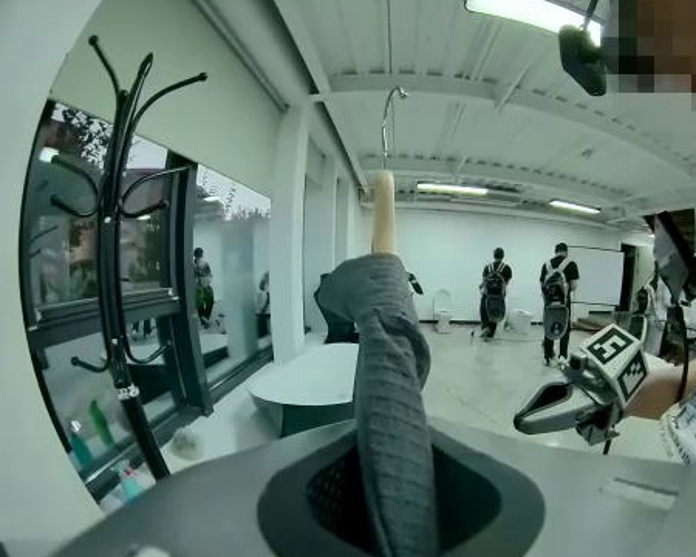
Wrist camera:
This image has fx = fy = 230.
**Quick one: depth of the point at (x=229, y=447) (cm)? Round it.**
It's roughly 92 cm from the lens.

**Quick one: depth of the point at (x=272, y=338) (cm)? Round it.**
It's roughly 184 cm from the lens.

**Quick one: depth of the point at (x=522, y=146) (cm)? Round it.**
It's roughly 232 cm from the lens.

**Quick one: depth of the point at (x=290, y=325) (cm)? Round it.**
It's roughly 182 cm from the lens.

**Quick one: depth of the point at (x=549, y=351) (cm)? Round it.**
It's roughly 234 cm from the lens.

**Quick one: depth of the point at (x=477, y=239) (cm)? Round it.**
It's roughly 425 cm from the lens.

